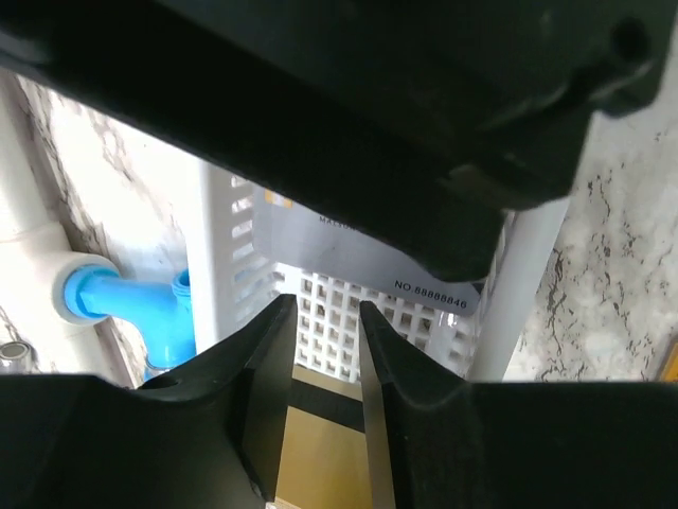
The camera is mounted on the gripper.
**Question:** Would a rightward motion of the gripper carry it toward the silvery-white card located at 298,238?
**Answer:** No

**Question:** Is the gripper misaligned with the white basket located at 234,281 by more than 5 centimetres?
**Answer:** No

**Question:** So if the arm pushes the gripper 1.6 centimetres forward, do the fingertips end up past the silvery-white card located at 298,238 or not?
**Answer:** No

